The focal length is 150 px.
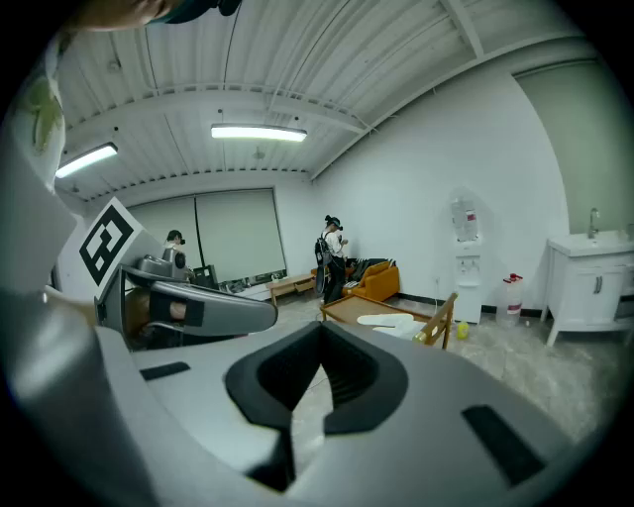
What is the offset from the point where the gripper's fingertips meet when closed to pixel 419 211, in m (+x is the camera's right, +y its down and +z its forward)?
(1.248, -0.554, 1.581)

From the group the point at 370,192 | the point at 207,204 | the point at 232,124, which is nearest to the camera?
the point at 232,124

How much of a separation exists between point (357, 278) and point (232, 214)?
2.81 metres

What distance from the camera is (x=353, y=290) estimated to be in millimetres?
2061

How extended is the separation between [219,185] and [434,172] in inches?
143.71

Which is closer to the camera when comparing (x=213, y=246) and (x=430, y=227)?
(x=430, y=227)

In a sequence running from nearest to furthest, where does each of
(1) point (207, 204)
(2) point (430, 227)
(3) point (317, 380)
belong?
(3) point (317, 380), (2) point (430, 227), (1) point (207, 204)

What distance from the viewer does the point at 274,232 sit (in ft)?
10.88

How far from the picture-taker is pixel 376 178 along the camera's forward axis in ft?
7.03

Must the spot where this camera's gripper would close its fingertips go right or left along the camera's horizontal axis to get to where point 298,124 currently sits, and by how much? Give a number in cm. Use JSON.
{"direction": "left", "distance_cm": 34.4}

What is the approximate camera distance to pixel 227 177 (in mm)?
2651

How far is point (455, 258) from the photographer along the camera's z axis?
1.19 m

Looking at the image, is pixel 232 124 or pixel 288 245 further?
pixel 288 245

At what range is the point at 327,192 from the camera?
3274 mm

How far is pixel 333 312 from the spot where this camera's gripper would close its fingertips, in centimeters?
81.6

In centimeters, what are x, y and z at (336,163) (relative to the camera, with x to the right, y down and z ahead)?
(29.2, -179.9, 284.7)

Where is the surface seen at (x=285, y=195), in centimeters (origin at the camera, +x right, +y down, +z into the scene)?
(-84.5, -127.9, 331.0)

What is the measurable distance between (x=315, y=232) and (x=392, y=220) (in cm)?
197.3

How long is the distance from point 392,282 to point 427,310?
1.988 ft

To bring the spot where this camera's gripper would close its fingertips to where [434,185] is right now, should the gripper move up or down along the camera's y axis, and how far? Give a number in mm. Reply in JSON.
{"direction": "up", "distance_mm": 824}

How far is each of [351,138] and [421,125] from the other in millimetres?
1167

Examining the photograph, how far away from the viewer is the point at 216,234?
8.898ft

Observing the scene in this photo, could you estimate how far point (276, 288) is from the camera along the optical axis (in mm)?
2633

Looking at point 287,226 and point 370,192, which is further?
point 287,226

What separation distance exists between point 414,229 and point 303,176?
2874 millimetres

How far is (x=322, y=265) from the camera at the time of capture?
2.31 m

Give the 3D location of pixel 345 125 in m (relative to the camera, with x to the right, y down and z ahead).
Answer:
(0.327, -1.786, 1.755)
